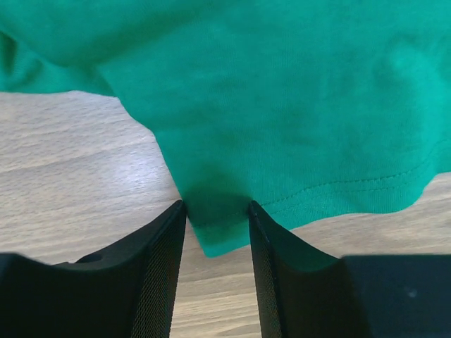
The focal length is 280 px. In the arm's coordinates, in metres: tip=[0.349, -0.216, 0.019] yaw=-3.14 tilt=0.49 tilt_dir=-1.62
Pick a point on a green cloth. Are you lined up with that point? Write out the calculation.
Green cloth: at (306, 108)
Going straight down, the gripper lands at: (215, 207)
Gap right in the image ~ 0.043 m
Gap up in the image ~ 0.053 m
Image right, in the arm's axes = (cos(yaw), sin(yaw)) = (cos(-3.14), sin(-3.14)) = (-1.000, -0.002)
Image up, in the arm's axes = (-sin(yaw), cos(yaw)) = (0.002, -1.000)
Move = gap right * image right + gap up * image up = 0.043 * (-1.000, -0.002) + 0.053 * (0.002, -1.000) = (-0.043, -0.053) m
New position = tip + move = (0.349, -0.216) + (-0.043, -0.053) = (0.306, -0.269) m
Length of the move = sqrt((-0.043)**2 + (-0.053)**2) = 0.068 m
Lined up (within 0.02 m)? 0.068 >= 0.02, so no
